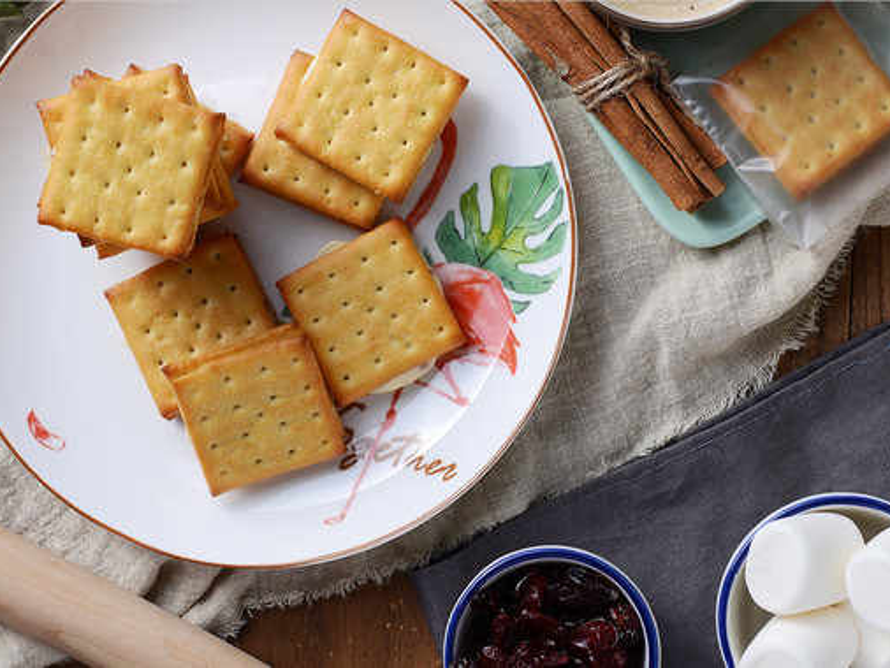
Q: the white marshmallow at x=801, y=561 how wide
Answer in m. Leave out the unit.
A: 0.030
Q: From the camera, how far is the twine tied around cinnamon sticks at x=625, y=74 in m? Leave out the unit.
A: 0.569
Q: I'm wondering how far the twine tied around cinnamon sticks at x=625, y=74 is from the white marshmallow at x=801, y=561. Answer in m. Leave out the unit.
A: 0.164
